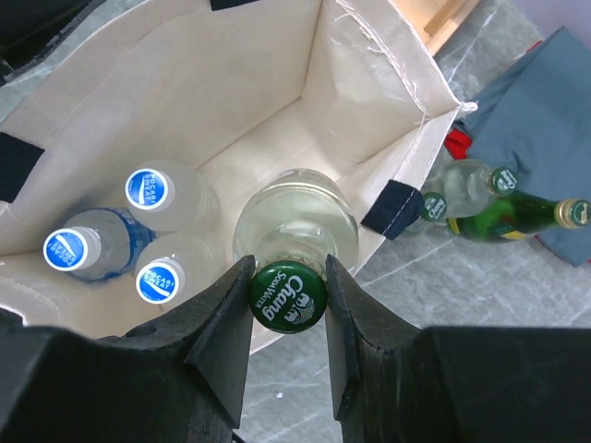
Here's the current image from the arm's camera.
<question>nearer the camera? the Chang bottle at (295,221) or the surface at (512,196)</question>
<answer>Chang bottle at (295,221)</answer>
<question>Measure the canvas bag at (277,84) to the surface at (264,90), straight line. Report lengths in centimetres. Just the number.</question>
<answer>1.6</answer>
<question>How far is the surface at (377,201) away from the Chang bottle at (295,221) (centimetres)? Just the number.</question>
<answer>10.3</answer>
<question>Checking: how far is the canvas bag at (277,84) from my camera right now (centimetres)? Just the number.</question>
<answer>40.0</answer>
